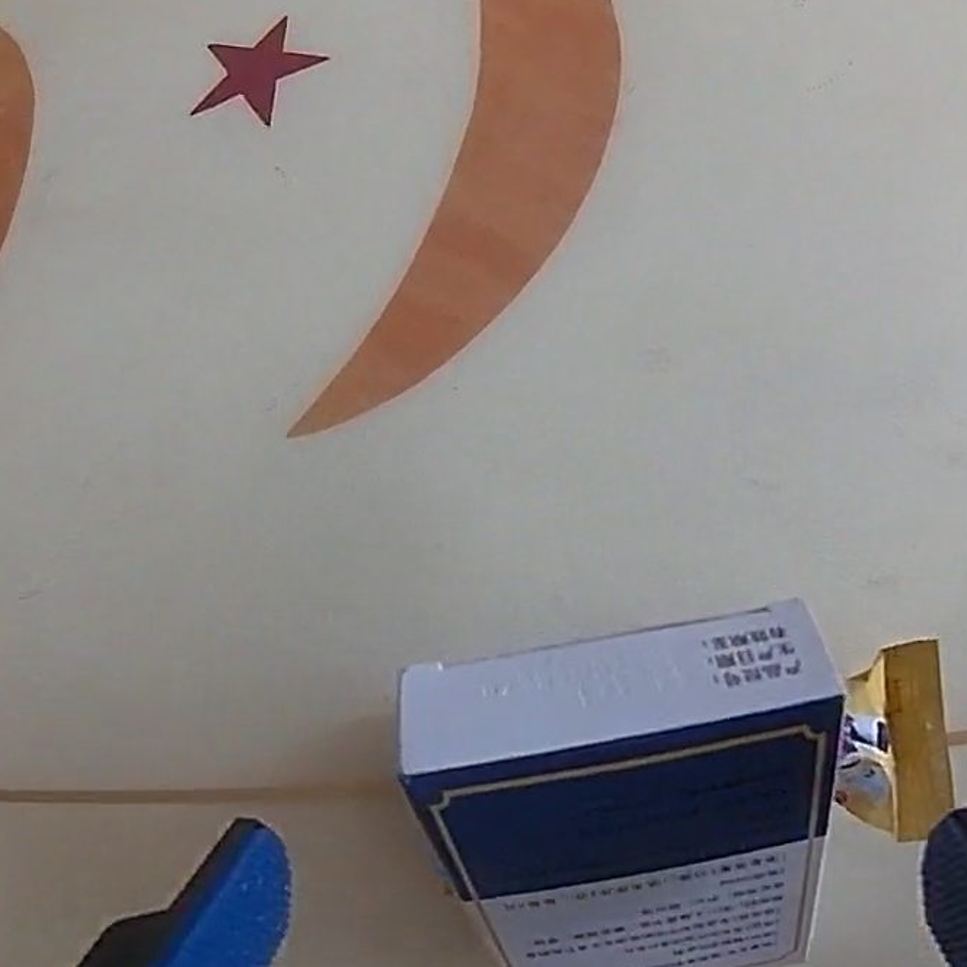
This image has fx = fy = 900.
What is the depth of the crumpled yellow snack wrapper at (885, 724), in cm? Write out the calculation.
Real size ~ 3.8 cm
Opposite edges: (878, 652), (899, 842)
Apparent size = sqrt((899 - 878)**2 + (842 - 652)**2) = 191 px
Distance = focal length * real size / apparent size = 900 * 3.8 / 191 = 17.9 cm
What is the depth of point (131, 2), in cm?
20.2
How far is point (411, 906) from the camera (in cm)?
18.5
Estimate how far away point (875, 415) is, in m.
0.20
